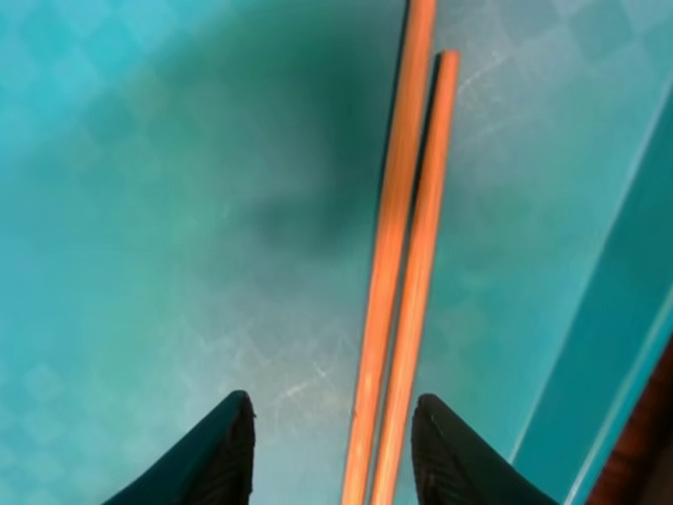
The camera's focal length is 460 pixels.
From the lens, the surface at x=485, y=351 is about 0.133 m away.
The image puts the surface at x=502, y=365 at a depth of 0.134 m.
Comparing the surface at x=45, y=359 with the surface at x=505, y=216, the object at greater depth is the surface at x=45, y=359.
